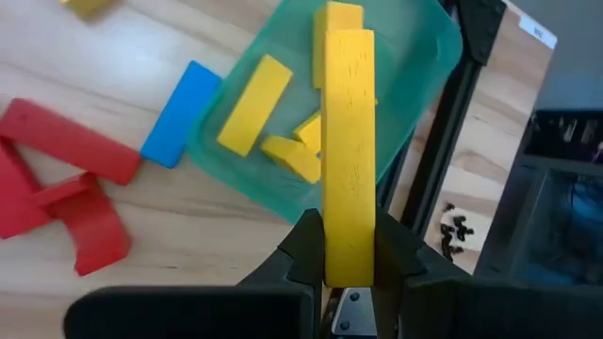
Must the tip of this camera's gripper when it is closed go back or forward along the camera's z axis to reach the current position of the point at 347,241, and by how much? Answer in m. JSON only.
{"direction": "back", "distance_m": 0.022}

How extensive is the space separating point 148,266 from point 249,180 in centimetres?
10.3

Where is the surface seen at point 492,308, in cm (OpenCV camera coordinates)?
(2.1, 1.6, 3.5)

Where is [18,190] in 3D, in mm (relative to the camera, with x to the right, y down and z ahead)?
(-178, 12, 187)

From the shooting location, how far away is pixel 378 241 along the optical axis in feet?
0.264

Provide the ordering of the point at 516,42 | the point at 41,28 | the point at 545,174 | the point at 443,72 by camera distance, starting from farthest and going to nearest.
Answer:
the point at 545,174 → the point at 516,42 → the point at 443,72 → the point at 41,28

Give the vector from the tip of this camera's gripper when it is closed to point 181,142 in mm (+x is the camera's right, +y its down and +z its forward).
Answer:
(-99, -39, 106)

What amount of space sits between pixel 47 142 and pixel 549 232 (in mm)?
1891

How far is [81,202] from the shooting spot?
202mm

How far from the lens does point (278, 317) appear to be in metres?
0.035

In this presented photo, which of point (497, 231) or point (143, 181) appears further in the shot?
point (497, 231)

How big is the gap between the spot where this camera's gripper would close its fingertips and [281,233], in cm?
17.3

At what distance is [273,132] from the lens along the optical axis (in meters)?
0.254

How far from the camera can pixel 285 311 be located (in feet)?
0.114

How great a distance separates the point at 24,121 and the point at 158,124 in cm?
7.4

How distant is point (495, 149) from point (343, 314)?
256 millimetres

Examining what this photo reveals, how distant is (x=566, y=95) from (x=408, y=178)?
1.619 m

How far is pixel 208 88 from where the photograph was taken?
0.216 metres

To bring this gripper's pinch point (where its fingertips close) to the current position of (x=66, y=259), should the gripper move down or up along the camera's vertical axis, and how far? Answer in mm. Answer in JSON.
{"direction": "down", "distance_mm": 44}

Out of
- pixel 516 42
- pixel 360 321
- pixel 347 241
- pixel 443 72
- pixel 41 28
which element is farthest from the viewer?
pixel 516 42

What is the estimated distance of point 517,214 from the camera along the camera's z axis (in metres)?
1.450

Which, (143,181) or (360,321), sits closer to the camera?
(143,181)

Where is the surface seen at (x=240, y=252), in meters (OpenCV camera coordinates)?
(-0.057, 0.070, 0.264)

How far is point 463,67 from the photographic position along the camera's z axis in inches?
11.47

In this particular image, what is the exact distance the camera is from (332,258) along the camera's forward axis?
87mm

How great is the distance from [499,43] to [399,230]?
0.340 m

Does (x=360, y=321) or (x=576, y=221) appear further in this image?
(x=576, y=221)
